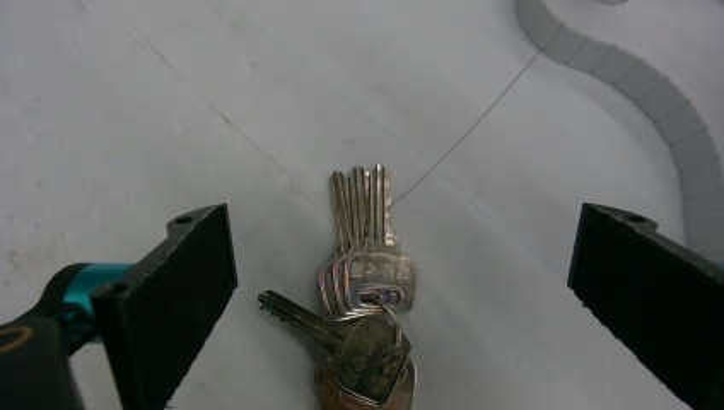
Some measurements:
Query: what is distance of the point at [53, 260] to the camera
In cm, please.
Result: 13.3 cm.
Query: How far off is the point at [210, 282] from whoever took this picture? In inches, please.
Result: 3.3 in.
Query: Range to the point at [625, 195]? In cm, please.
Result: 13.1 cm.
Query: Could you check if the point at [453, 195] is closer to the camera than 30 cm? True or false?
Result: True.
